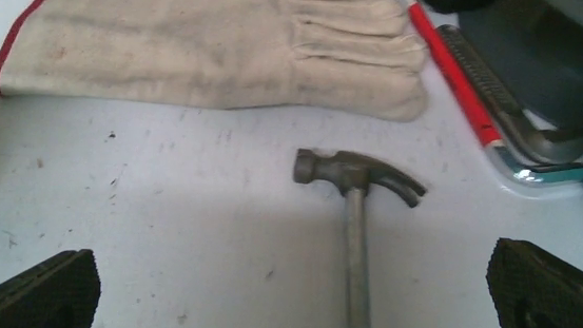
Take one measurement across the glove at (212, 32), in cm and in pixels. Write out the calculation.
Physical size ≈ 24.7 cm
Endpoints: (16, 20), (424, 47)
Apparent size = sqrt((424 - 16)^2 + (47 - 20)^2) = 409 px
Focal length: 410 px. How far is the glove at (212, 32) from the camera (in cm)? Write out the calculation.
Distance = focal length * physical size / apparent size = 410 * 24.7 / 409 = 24.8 cm
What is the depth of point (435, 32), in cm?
29.3
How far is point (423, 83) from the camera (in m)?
0.243
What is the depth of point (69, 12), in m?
0.247
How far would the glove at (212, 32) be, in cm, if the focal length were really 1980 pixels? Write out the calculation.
Distance = focal length * physical size / apparent size = 1980 * 24.7 / 409 = 119.6 cm
